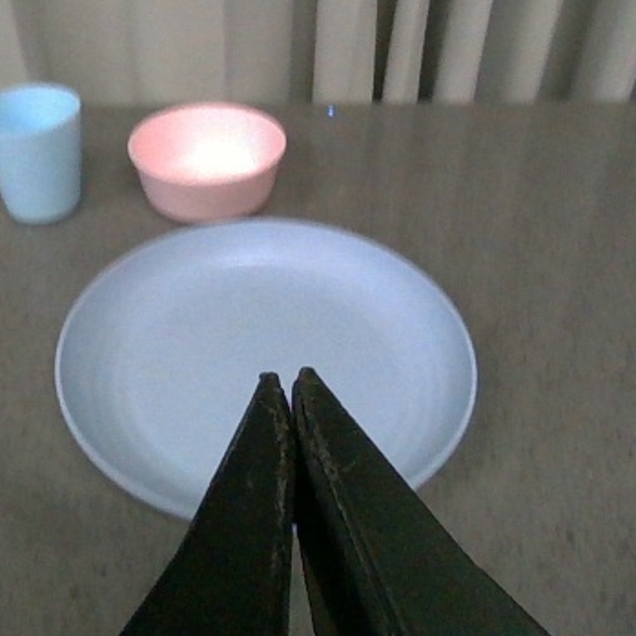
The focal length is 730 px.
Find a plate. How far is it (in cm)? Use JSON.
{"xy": [205, 308], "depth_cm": 44.7}
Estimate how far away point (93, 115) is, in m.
0.688
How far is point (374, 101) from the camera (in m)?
0.718
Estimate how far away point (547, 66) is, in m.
0.721
